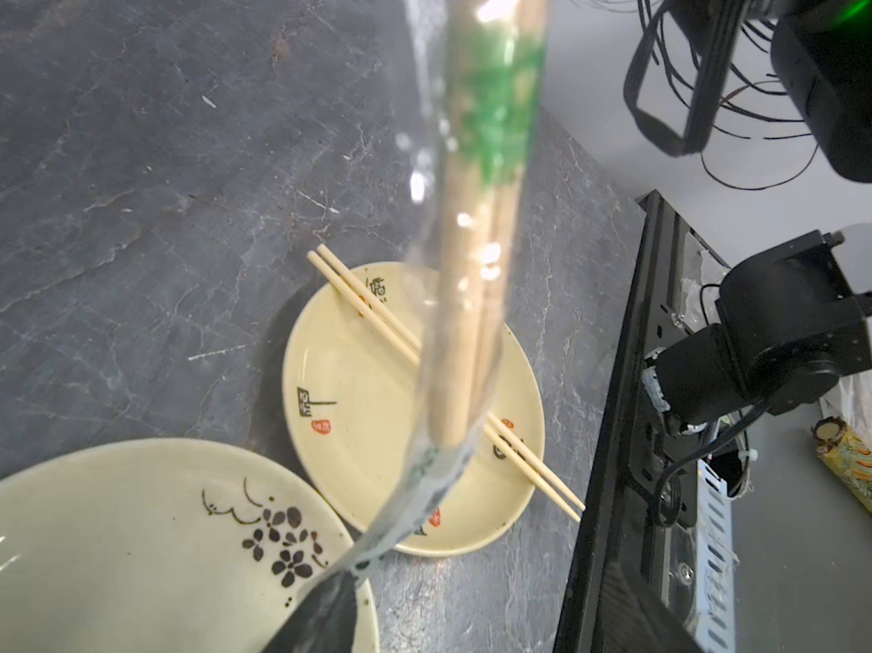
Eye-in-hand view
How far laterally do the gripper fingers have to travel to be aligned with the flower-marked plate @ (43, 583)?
Left by 5.3 inches.
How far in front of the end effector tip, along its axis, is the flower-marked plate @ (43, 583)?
1.2 inches.
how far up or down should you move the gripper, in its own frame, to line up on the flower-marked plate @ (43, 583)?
Down by 1.7 inches.
